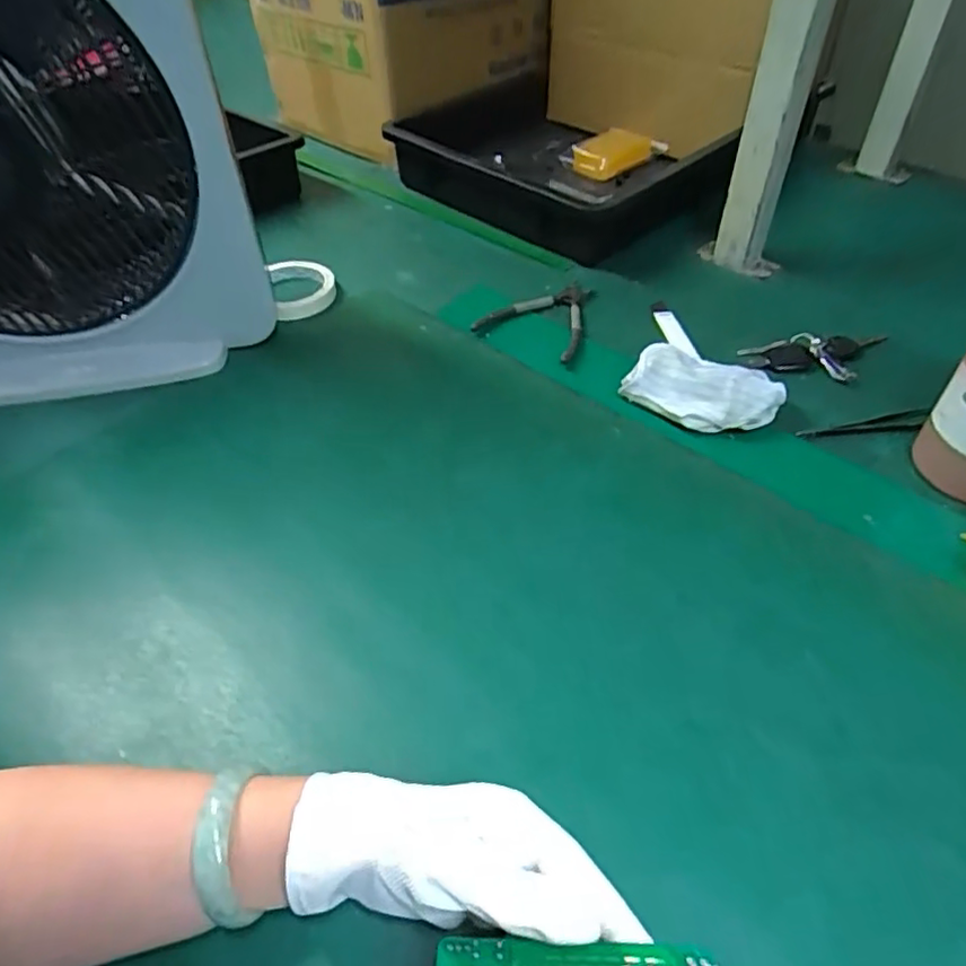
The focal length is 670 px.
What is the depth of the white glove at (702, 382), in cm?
58.3
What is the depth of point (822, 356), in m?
0.63
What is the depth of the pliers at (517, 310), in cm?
69.1
